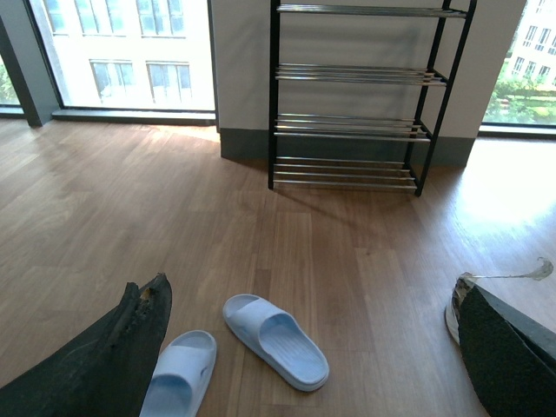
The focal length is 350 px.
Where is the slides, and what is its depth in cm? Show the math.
Location: (275, 339)
Endpoints: (231, 298), (325, 380)
Span in the image = sqrt((325 - 231)^2 + (380 - 298)^2) = 125 px
Actual span ≈ 24.4 cm
Depth = focal length * actual span / span in the image = 350 * 24.4 / 125 = 68.3 cm
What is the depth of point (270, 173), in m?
1.158
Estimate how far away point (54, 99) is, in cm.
162.1
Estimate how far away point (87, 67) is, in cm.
166.2
